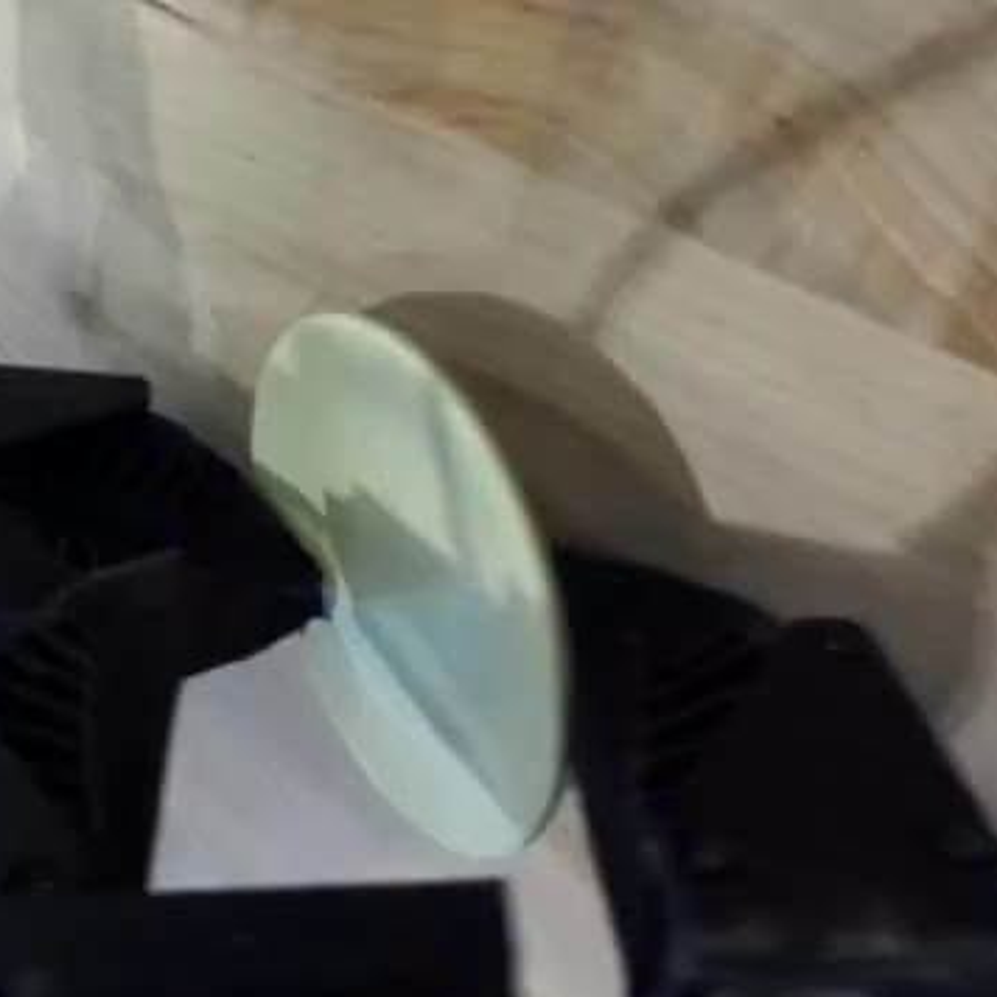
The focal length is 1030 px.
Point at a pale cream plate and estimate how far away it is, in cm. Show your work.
Position in the image: (385, 477)
Endpoints: (346, 317), (494, 854)
Apparent span = √((494 − 346)² + (854 − 317)²) = 557 px
Physical span ≈ 10.9 cm
Depth = focal length × physical span ÷ apparent span = 1030 × 10.9 ÷ 557 = 20.2 cm
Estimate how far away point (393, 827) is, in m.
0.27
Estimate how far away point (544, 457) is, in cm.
20.8
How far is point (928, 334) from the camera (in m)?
0.16
